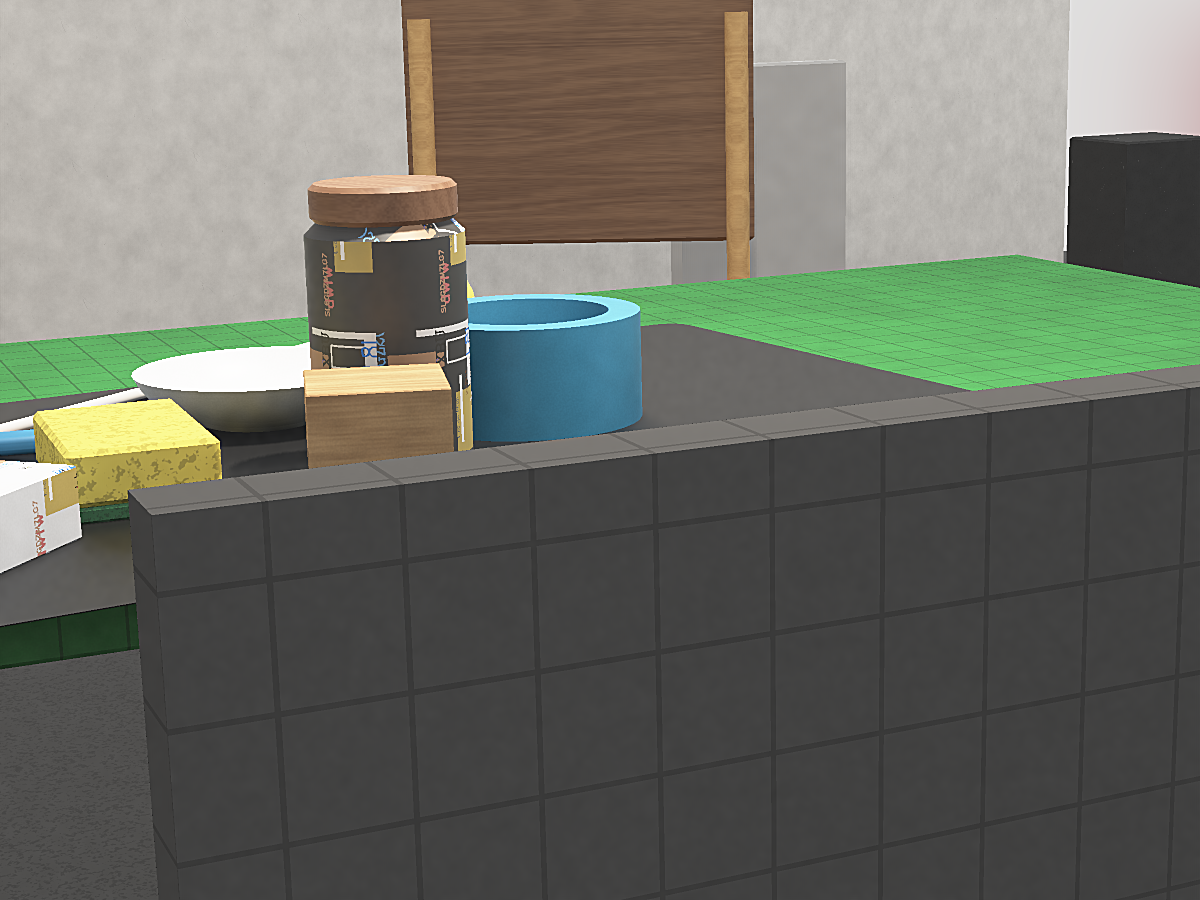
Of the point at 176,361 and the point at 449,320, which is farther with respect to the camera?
the point at 176,361

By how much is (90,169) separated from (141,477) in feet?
11.01

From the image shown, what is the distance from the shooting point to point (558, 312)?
3.145 feet

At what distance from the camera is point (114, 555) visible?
2.359 ft

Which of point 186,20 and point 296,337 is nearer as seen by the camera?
point 296,337

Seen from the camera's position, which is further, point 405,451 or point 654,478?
point 405,451

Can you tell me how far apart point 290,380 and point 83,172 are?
3146 millimetres

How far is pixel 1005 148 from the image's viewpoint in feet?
19.04

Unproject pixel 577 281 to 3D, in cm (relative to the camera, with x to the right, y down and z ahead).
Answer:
(-5.3, -39.3, 483.2)

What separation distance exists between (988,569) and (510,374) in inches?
18.90

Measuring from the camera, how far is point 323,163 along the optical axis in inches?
170.15

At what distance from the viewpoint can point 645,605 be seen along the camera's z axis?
38.4cm

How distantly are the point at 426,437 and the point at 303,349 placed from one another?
264 millimetres

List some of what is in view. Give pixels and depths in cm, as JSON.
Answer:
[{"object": "sponge", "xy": [125, 451], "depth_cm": 76.2}, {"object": "bowl", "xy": [233, 376], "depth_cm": 97.6}]

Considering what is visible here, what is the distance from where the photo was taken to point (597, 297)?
958 mm

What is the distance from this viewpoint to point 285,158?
425.9 cm

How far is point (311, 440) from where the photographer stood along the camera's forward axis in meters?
0.73

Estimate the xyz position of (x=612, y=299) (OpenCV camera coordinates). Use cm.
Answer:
(0.6, -6.9, 95.1)
